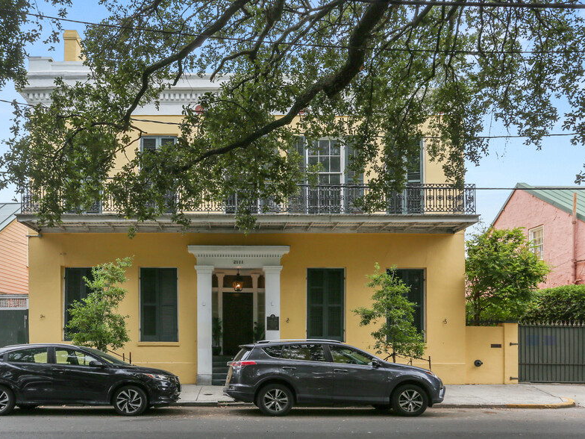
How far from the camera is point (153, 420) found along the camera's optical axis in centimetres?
1214

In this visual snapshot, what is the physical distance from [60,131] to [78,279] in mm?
6668

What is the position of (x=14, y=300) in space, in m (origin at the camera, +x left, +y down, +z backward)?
(7.69, 2.24, -17.68)

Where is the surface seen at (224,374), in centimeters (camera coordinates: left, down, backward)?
(188, 426, -1765)

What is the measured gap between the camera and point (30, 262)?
17.5m

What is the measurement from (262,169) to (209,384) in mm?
7298

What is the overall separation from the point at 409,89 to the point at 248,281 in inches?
360

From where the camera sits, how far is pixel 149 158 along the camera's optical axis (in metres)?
12.2

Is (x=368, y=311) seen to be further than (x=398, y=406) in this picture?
Yes

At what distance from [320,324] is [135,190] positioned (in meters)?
7.81

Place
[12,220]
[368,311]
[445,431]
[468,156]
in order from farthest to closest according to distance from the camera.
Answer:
1. [12,220]
2. [368,311]
3. [468,156]
4. [445,431]

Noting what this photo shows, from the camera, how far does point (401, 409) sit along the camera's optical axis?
12873mm

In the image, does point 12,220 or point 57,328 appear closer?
point 57,328

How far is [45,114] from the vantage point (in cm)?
1190

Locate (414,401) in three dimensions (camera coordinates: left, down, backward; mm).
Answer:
(-2445, 3643, -12923)

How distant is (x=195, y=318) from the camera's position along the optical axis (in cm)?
1789

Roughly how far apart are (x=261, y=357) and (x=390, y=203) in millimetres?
6568

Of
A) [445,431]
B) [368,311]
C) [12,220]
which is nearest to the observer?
[445,431]

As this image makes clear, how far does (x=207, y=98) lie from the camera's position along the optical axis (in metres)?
11.8

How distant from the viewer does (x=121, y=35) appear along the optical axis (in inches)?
484

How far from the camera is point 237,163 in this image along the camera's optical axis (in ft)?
42.1

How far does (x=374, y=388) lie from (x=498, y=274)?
6.40 meters

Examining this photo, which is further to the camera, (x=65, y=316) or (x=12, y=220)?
(x=12, y=220)
